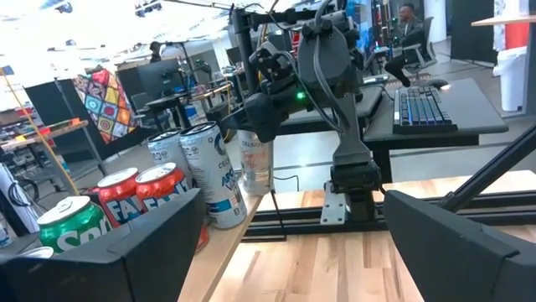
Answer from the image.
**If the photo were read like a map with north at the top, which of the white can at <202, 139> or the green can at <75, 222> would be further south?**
The green can

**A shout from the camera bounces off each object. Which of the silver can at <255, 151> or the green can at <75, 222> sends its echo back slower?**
The silver can

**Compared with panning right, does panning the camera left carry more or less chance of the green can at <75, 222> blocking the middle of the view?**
More

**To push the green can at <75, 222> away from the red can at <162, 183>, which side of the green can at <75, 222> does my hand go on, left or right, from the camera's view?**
Right

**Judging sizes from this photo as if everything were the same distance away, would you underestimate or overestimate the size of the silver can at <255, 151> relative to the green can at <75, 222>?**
Underestimate

